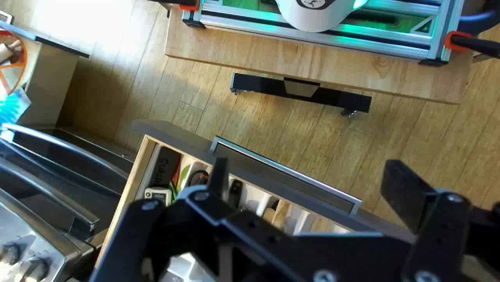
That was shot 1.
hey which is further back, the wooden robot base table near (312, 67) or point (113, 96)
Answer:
That's point (113, 96).
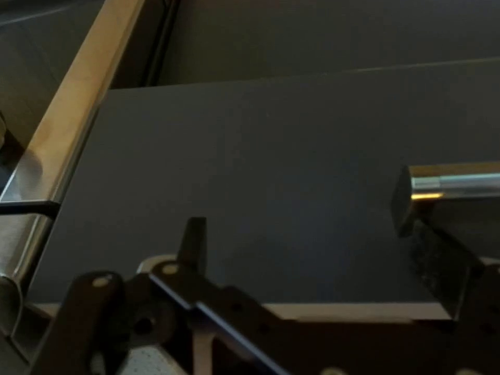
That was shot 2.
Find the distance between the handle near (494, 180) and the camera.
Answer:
That's 15.1 cm.
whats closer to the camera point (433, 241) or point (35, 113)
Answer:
It's point (433, 241).
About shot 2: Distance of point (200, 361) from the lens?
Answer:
It's 9.9 cm away.
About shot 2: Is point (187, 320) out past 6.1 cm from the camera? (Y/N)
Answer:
Y
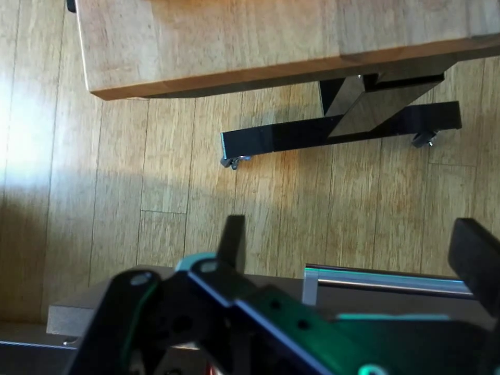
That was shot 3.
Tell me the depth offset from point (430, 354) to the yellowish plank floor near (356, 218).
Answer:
92.3 cm behind.
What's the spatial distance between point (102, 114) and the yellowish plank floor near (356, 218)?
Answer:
About 82.0 cm.
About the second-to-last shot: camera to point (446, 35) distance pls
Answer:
It's roughly 37.8 cm from the lens.
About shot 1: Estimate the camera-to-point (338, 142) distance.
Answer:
Approximately 129.8 cm.
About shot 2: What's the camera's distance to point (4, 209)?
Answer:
21.5 cm from the camera.
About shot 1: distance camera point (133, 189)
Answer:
61.3 cm.
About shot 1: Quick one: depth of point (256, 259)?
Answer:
Somewhere near 8.1 cm.
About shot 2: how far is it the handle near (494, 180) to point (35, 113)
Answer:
Straight line: 30.4 cm.
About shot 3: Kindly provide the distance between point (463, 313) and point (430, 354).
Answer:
Around 19.4 cm.
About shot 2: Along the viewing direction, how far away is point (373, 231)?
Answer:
Estimated at 17.8 cm.
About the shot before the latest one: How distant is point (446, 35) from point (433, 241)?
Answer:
The distance is about 31.1 cm.
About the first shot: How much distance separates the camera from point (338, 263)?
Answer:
Looks like 8.5 cm.
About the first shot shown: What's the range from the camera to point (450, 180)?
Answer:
124.6 cm or so.
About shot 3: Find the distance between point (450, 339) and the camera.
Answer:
Roughly 8.6 cm from the viewpoint.
